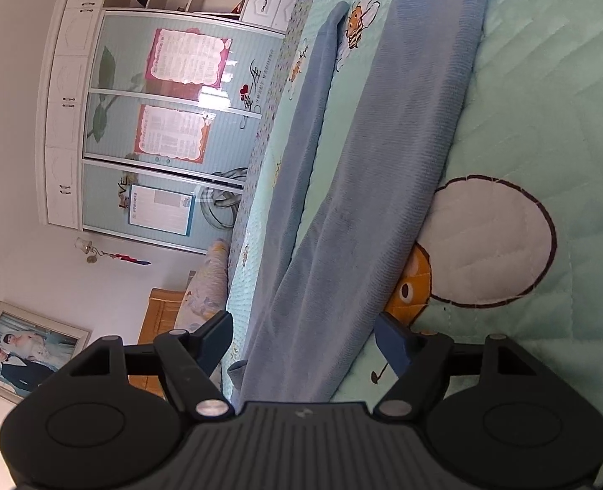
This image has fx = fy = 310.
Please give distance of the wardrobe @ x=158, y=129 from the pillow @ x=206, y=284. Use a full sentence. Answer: distance from the wardrobe @ x=158, y=129 to the pillow @ x=206, y=284 is roughly 1.58 m
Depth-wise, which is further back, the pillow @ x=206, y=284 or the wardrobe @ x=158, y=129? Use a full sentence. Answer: Of the two, the pillow @ x=206, y=284 and the wardrobe @ x=158, y=129, the farther is the wardrobe.
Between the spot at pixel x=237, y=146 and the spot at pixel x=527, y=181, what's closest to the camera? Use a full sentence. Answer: Looking at the spot at pixel x=237, y=146 and the spot at pixel x=527, y=181, what sits nearer the lens is the spot at pixel x=527, y=181.
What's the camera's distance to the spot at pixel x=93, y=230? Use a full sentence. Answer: In this image, the depth of the spot at pixel x=93, y=230 is roughly 2.63 m.
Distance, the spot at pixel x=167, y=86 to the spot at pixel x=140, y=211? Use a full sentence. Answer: The spot at pixel x=140, y=211 lies at a distance from the spot at pixel x=167, y=86 of about 1.17 m.
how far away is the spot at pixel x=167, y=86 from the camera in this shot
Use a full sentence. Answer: The spot at pixel x=167, y=86 has a depth from the camera of 2.16 m.
